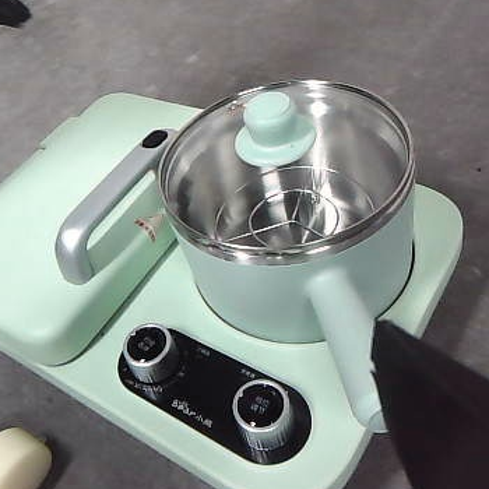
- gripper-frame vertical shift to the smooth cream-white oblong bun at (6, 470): 24.3 cm down
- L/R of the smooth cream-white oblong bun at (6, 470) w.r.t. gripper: left
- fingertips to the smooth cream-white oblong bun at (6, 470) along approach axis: 21.2 cm
